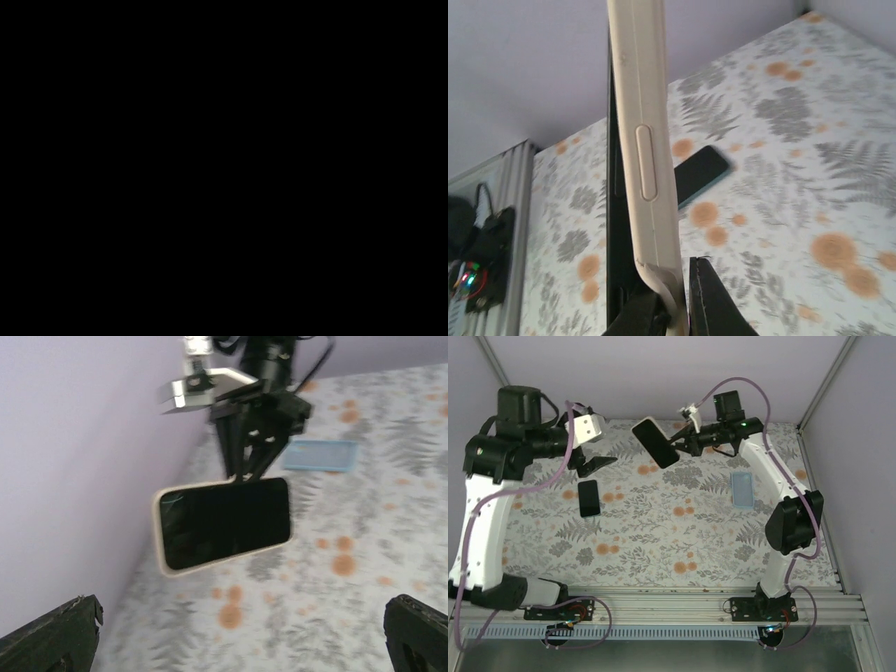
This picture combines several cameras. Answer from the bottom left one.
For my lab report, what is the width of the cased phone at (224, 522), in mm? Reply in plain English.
In reality, the cased phone at (224, 522) is 70 mm wide.
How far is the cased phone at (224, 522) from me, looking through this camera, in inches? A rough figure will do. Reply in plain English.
The cased phone at (224, 522) lies at roughly 11 in from the camera.
